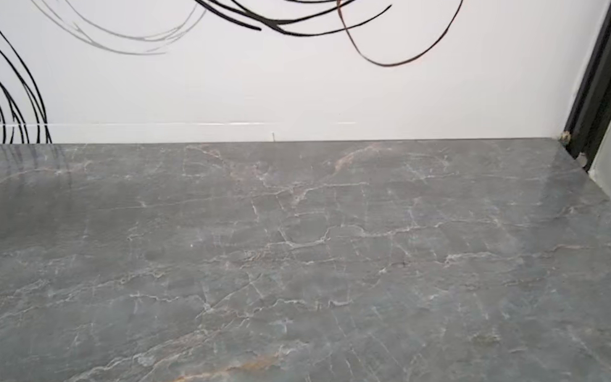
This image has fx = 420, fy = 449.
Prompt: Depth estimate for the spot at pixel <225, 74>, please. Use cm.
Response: Around 47.6 cm.

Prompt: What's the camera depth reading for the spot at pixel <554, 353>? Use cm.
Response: Estimated at 23.1 cm.

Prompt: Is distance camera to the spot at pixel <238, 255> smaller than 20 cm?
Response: no

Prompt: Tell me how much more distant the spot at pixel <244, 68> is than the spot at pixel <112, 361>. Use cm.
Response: The spot at pixel <244, 68> is 23.4 cm farther back.

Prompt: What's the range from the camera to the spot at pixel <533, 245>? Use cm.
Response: The camera is 30.9 cm from the spot at pixel <533, 245>.

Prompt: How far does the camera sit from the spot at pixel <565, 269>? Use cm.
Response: Depth: 28.7 cm.

